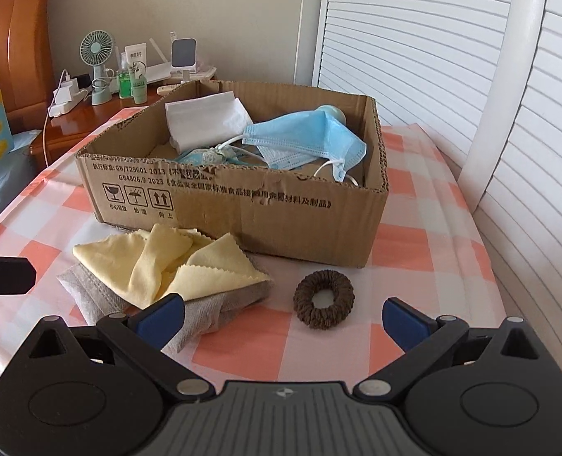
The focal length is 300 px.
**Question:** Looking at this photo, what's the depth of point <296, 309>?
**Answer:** 8 in.

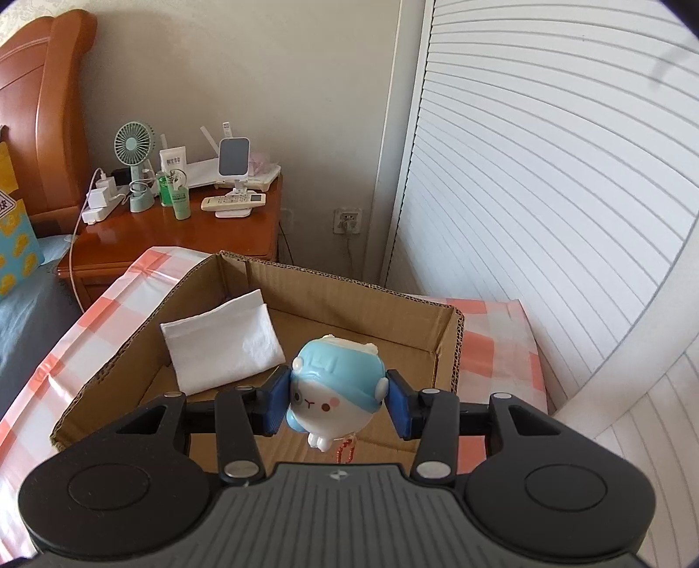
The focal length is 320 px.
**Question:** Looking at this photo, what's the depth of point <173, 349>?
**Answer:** 10 in.

